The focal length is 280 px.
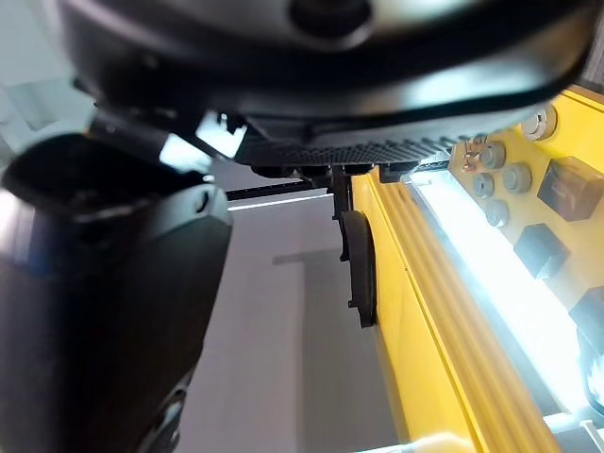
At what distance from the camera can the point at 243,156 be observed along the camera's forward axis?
76mm

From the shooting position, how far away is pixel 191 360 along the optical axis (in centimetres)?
8.5

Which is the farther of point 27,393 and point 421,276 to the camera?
point 421,276

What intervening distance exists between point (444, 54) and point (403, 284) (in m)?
0.285

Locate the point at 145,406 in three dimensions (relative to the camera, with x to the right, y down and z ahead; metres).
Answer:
(-0.043, 0.046, 0.076)

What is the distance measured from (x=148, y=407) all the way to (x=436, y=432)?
11.41 inches

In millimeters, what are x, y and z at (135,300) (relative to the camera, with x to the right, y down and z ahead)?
(-37, 15, 61)

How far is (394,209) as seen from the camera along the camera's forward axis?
33.4 centimetres

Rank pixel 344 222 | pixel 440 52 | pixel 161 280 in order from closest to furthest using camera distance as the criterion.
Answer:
1. pixel 440 52
2. pixel 161 280
3. pixel 344 222

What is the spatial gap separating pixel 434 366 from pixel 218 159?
245 millimetres

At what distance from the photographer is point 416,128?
0.061 metres

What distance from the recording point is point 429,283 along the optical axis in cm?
25.8

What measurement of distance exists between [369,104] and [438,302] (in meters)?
0.230

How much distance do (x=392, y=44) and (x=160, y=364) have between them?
0.287 ft

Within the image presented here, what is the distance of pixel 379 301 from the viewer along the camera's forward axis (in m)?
0.501

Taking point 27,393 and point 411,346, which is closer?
point 27,393

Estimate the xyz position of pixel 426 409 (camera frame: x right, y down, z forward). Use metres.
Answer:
(0.124, 0.184, 0.298)

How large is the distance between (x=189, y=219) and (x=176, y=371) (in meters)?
0.044

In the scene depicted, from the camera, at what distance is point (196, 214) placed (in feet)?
0.236

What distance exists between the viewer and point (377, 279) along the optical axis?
0.497 metres

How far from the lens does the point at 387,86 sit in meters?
0.050

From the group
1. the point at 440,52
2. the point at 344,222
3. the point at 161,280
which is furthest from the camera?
the point at 344,222

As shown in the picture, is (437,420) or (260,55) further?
(437,420)
